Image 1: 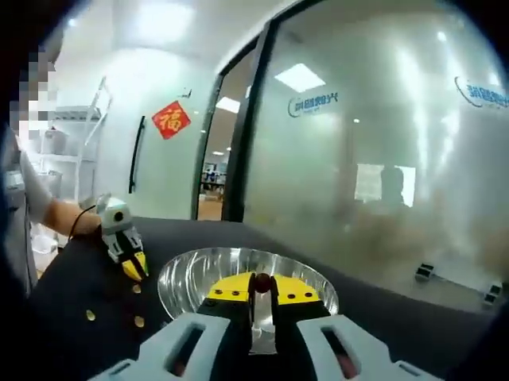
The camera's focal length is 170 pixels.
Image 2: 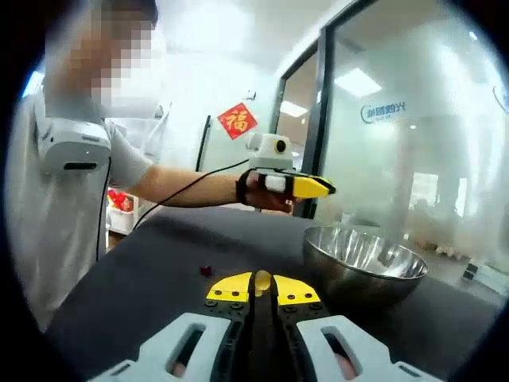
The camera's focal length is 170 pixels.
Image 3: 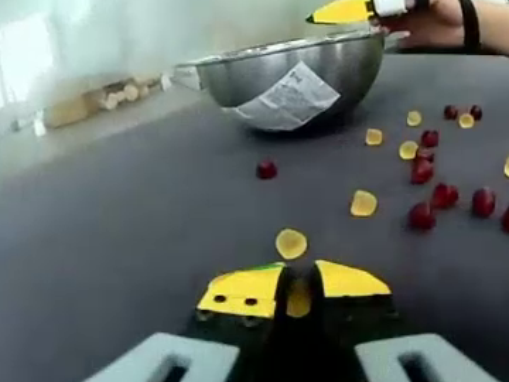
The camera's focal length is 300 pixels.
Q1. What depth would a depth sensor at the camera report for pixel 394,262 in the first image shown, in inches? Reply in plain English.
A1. Seen from the camera, pixel 394,262 in the first image shown lies at a depth of 12.0 inches.

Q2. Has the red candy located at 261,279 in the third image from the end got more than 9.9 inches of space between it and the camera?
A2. no

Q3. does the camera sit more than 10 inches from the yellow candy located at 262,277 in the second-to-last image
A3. no

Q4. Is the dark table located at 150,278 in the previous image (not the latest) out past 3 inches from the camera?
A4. yes

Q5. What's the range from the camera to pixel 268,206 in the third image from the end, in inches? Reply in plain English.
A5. Pixel 268,206 in the third image from the end is at a depth of 29.1 inches.

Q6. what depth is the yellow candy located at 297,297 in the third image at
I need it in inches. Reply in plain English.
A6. Looking through the camera, the yellow candy located at 297,297 in the third image is about 4.8 inches away.

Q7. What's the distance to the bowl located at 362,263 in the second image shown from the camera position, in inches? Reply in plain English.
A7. The image puts the bowl located at 362,263 in the second image shown at a depth of 9.1 inches.

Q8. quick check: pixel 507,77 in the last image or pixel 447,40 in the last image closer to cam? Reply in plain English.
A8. Of pixel 507,77 in the last image and pixel 447,40 in the last image, the camera is closer to pixel 447,40 in the last image.

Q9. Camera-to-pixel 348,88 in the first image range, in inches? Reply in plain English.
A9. The camera's distance to pixel 348,88 in the first image comes out to 16.7 inches.

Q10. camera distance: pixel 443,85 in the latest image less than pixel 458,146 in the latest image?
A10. no

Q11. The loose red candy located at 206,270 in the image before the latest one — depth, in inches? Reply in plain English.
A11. The estimated depth of the loose red candy located at 206,270 in the image before the latest one from the camera is 8.8 inches.

